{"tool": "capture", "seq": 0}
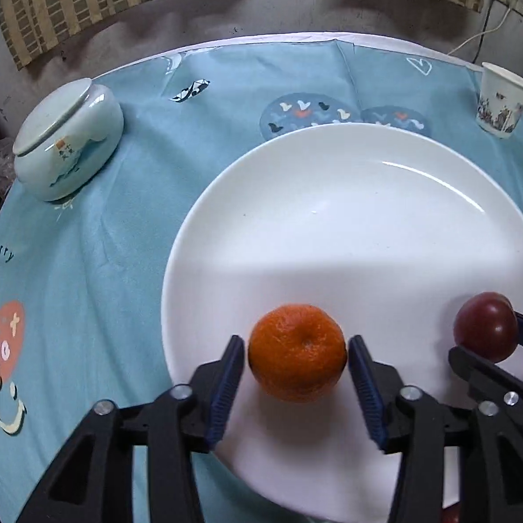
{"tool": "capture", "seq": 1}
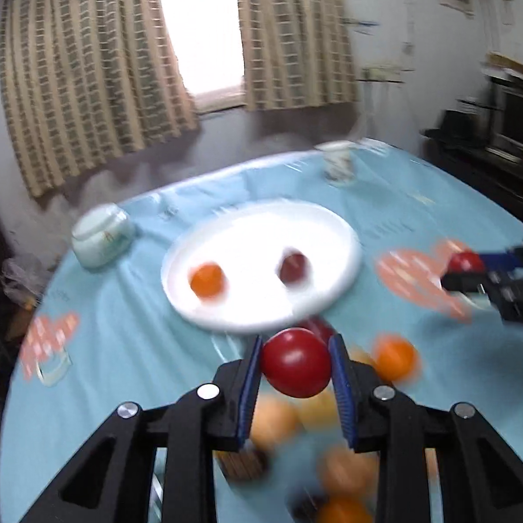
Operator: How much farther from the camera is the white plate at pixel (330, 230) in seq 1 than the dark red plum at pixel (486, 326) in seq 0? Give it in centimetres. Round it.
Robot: 27
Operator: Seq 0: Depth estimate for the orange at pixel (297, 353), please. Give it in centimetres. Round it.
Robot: 11
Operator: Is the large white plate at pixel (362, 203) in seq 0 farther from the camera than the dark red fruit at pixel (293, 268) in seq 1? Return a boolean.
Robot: False
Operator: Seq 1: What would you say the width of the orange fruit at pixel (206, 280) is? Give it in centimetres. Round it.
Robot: 4
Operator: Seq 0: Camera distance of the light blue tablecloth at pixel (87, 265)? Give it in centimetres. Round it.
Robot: 16
